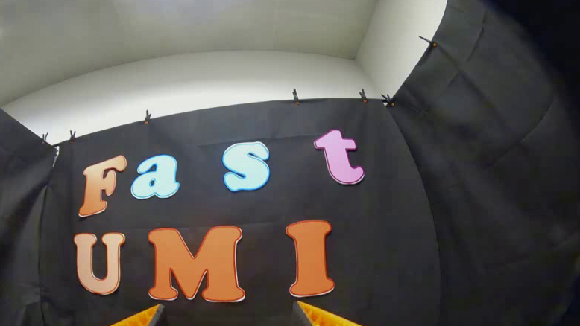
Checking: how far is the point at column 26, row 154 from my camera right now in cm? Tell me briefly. Approximately 81.3 cm.
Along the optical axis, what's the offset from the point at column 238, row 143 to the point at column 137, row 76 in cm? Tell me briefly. 70.6 cm behind.
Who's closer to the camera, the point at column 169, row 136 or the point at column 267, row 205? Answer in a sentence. It's the point at column 267, row 205.
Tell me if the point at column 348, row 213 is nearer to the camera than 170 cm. yes
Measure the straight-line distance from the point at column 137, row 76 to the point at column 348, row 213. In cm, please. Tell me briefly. Estimated: 213.6 cm.
